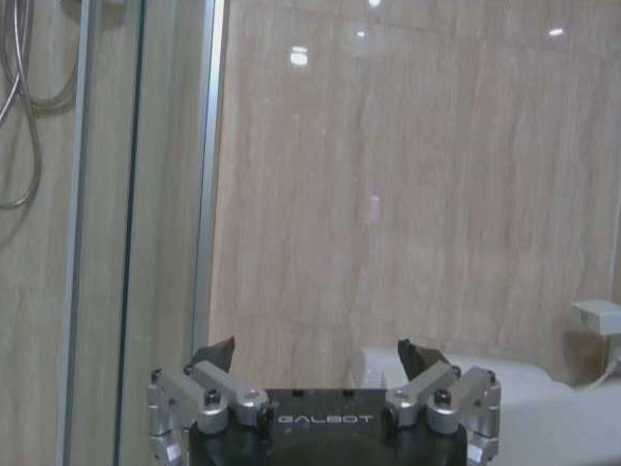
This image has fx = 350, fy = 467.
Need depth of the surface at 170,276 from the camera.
About 73.8cm
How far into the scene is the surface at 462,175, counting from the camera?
About 90.0cm
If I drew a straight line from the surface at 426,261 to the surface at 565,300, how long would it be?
About 38.0cm
